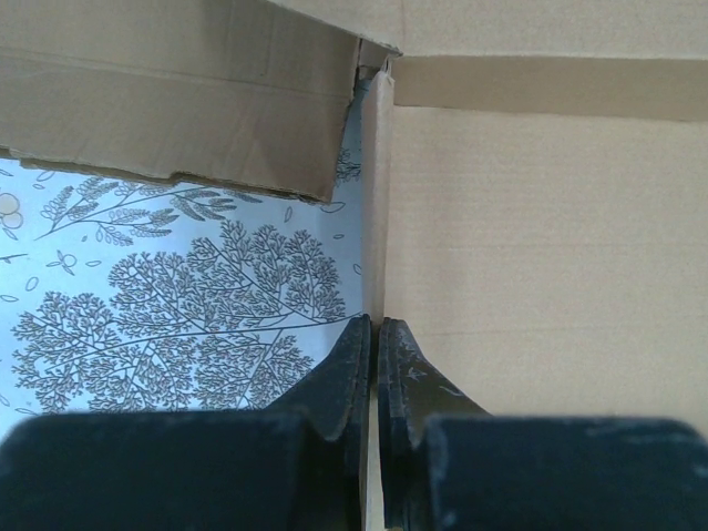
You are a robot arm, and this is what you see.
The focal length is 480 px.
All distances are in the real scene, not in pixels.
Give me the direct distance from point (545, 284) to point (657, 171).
75 millimetres.
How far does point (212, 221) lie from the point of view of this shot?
226 millimetres.
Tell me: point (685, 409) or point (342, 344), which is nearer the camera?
Point (342, 344).
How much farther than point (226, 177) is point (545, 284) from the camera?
28 millimetres.
